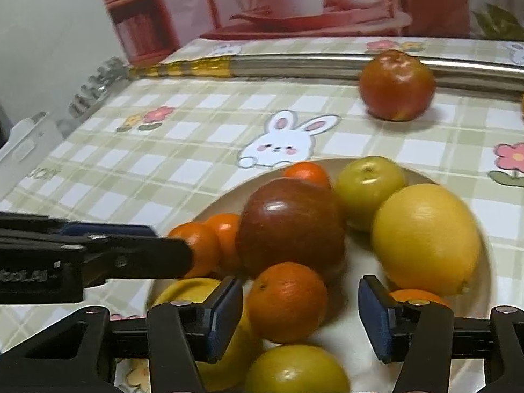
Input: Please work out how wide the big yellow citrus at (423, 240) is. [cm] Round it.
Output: 5 centimetres
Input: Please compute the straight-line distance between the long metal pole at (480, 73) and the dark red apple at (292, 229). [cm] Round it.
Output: 26 centimetres
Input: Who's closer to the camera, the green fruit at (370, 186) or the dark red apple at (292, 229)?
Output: the dark red apple
